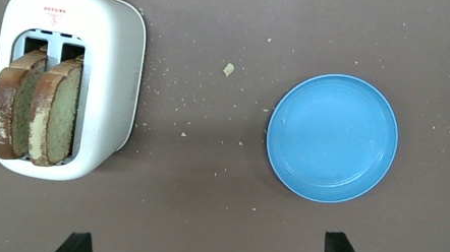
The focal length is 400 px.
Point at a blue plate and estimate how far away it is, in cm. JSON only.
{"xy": [331, 130], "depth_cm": 60.9}
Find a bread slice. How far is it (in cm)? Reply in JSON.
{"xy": [17, 81], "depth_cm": 38.4}
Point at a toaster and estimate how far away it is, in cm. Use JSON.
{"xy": [71, 21], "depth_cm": 42.8}
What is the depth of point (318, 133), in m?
0.609
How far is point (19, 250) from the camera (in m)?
0.631
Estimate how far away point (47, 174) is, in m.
0.452
